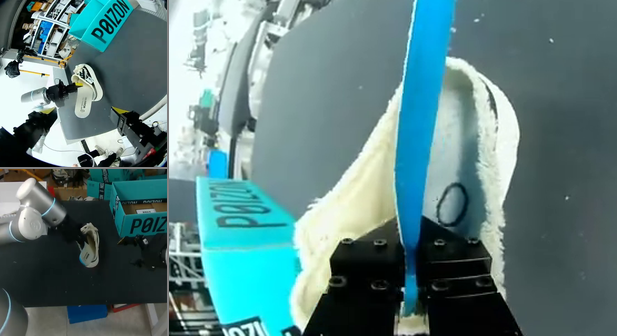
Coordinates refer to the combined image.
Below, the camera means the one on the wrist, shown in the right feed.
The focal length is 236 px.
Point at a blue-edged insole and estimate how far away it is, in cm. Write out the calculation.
Location: (427, 74)
Endpoints: (402, 85), (441, 90)
Apparent span = √((441 − 402)² + (90 − 85)²) = 39 px
Real span ≈ 1.1 cm
Depth = focal length × real span ÷ apparent span = 236 × 1.1 ÷ 39 = 6.7 cm
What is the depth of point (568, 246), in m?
0.110
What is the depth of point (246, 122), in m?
0.971
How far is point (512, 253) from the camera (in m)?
0.132
